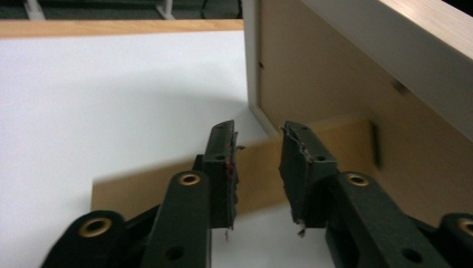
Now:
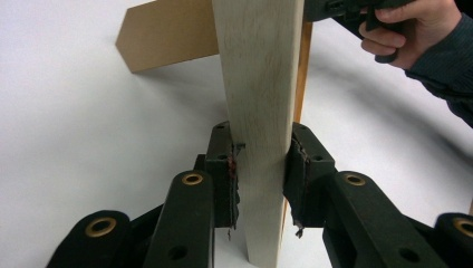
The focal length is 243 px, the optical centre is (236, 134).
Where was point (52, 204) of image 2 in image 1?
hidden
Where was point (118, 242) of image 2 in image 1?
on the gripper
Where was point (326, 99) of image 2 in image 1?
hidden
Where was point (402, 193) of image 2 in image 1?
hidden
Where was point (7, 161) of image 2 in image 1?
[44, 210]
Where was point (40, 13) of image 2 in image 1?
[82, 65]
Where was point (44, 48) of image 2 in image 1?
[82, 99]
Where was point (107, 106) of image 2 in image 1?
[132, 155]
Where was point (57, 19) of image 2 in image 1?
[95, 70]
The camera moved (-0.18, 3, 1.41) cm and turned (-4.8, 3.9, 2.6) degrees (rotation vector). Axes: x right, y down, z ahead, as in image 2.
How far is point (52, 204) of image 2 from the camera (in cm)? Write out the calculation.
Match in image 1: hidden, so can't triangulate
Depth ≈ 14.9 cm
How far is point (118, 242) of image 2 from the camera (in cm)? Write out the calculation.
Match in image 1: it moves with the camera, so can't triangulate
Depth ≈ 5.3 cm
